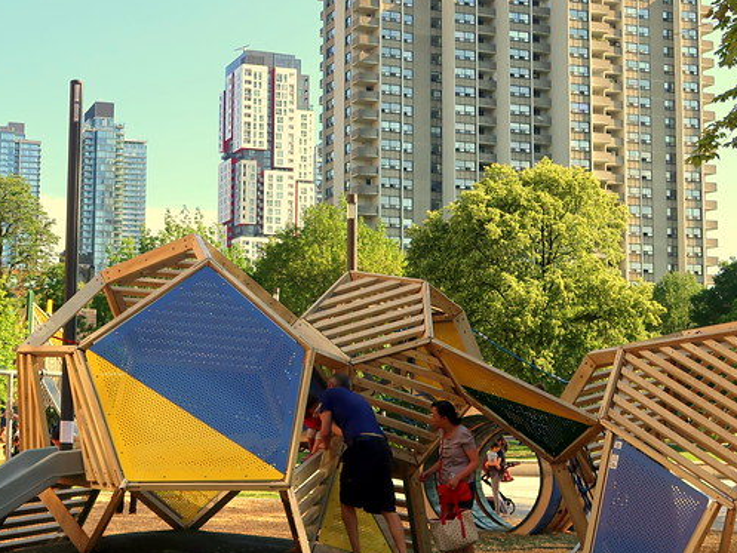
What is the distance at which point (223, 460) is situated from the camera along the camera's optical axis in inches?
334

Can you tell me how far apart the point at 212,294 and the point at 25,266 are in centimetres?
7152

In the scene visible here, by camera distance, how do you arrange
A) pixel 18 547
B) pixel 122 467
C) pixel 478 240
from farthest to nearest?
pixel 478 240 > pixel 18 547 > pixel 122 467

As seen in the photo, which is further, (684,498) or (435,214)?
(435,214)

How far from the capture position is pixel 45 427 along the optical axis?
9566 mm

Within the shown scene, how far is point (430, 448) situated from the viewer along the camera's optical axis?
11.6m

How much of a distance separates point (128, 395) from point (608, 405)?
447 cm

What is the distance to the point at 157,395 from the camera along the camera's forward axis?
863cm

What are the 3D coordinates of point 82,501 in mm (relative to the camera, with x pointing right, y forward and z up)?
(-3047, 11333, -2407)

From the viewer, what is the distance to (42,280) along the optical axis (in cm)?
7160

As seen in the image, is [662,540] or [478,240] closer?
[662,540]

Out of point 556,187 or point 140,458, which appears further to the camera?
point 556,187

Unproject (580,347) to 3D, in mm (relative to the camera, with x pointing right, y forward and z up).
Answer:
(6833, 36560, -2326)

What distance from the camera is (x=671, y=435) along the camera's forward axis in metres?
9.78

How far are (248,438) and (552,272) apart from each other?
29.7m

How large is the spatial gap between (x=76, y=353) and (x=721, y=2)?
975 centimetres

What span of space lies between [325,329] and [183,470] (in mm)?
4010

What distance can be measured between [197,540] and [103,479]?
1.90m

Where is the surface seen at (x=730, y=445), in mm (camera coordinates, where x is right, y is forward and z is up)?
(3071, 9760, -1450)

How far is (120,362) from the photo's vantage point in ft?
28.7

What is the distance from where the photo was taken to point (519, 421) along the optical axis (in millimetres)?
11515

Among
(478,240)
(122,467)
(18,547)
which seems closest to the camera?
(122,467)

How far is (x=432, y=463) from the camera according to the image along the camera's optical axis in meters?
12.8
